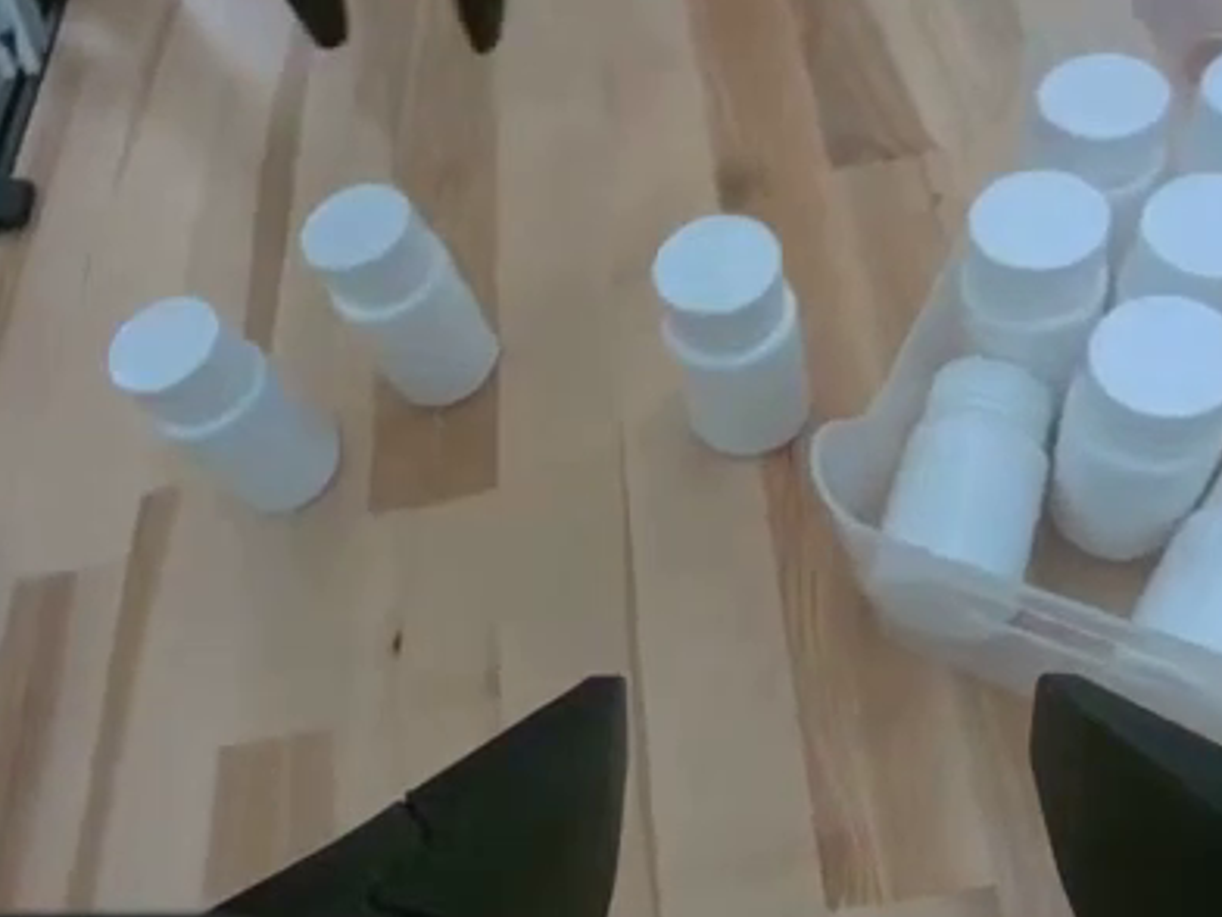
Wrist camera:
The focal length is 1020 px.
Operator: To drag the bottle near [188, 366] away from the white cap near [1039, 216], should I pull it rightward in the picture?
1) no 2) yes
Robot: 1
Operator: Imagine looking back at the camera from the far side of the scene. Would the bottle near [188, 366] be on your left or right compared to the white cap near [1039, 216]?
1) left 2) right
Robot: 2
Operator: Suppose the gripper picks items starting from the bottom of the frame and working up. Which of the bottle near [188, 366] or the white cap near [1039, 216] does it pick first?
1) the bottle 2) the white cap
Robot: 1
